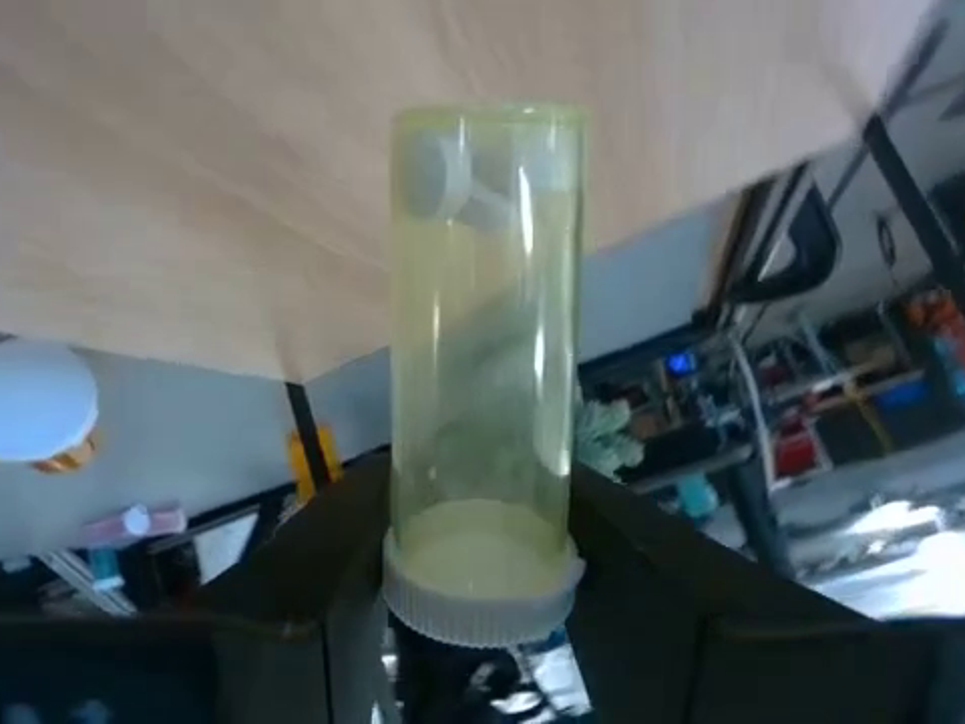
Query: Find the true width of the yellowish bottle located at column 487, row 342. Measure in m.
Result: 0.023
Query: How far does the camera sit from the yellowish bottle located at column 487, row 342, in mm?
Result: 76
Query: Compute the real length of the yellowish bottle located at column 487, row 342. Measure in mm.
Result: 63
